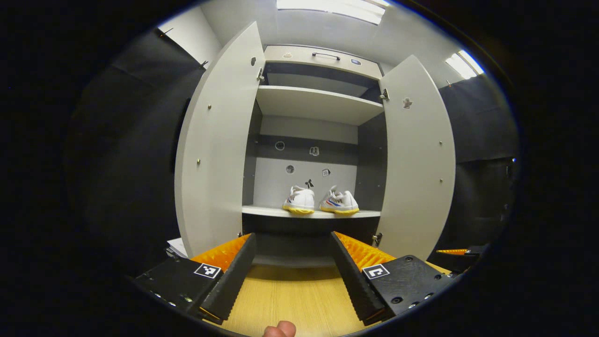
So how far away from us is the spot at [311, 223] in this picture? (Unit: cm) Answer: 62.6cm
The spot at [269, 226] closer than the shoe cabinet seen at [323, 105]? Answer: No
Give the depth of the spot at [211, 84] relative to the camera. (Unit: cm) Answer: 16.4cm
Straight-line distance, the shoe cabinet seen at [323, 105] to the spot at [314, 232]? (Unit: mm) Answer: 617mm
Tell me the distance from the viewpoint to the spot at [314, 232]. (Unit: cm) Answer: 62.6cm
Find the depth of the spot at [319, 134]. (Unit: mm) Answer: 672mm
